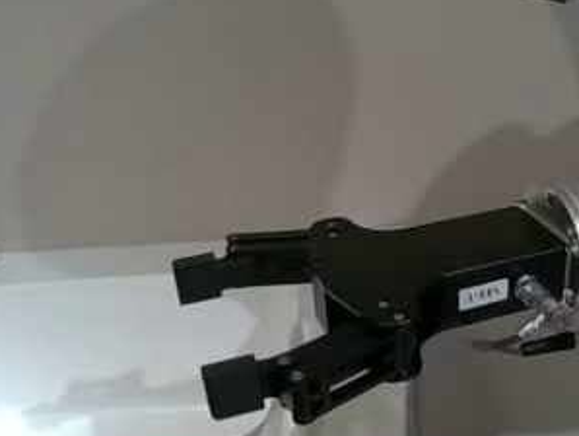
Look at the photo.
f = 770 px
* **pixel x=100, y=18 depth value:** 30.0 in
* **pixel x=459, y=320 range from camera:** 11.2 in
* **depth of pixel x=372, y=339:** 10.1 in
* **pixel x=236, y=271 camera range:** 12.7 in
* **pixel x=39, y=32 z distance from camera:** 30.7 in
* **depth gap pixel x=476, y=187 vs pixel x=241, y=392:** 21.0 in
